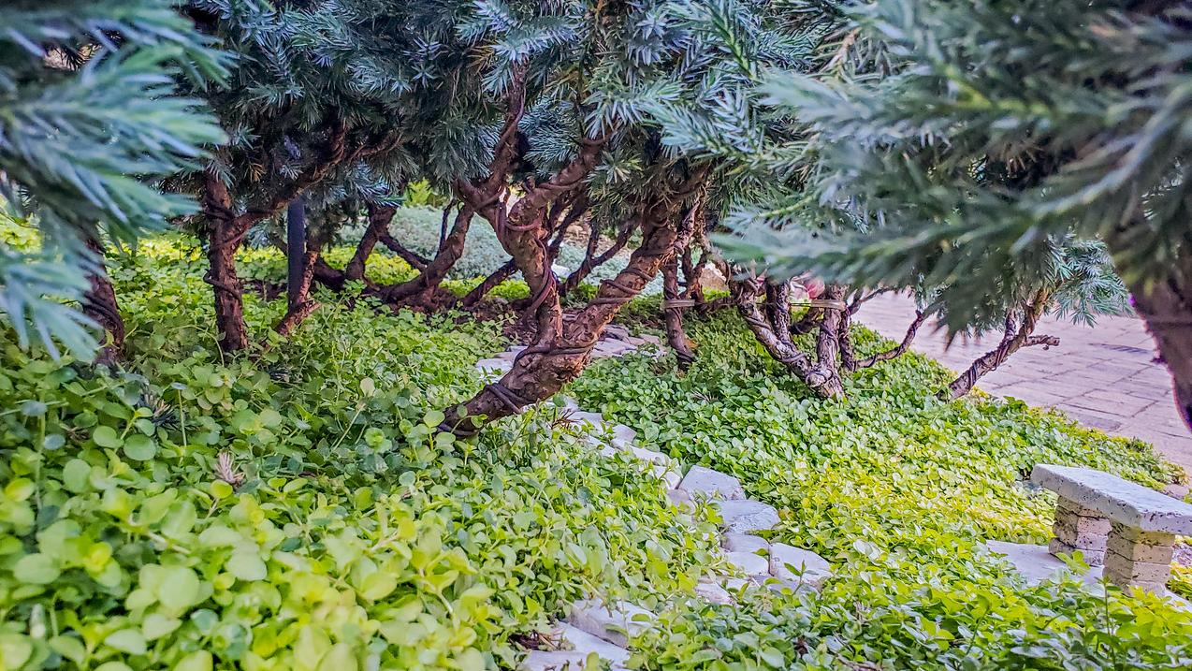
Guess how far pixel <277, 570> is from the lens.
52.5 cm

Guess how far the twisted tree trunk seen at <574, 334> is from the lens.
84.0 cm

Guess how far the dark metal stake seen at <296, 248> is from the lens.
135.8 cm

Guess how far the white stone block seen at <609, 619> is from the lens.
68.7 cm

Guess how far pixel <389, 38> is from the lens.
74.1 cm

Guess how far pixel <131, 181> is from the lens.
42.7 cm

